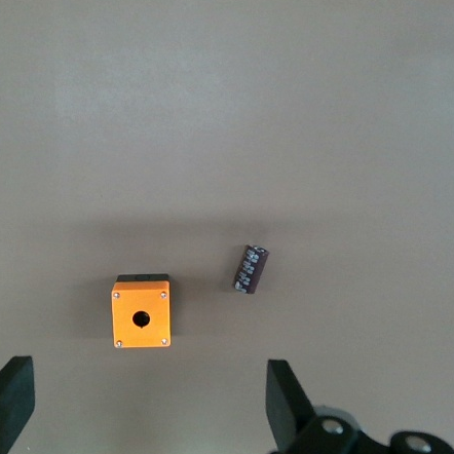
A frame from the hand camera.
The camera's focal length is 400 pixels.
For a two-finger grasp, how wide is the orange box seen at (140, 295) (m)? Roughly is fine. 0.07 m
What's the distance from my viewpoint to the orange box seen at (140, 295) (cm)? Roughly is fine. 50 cm
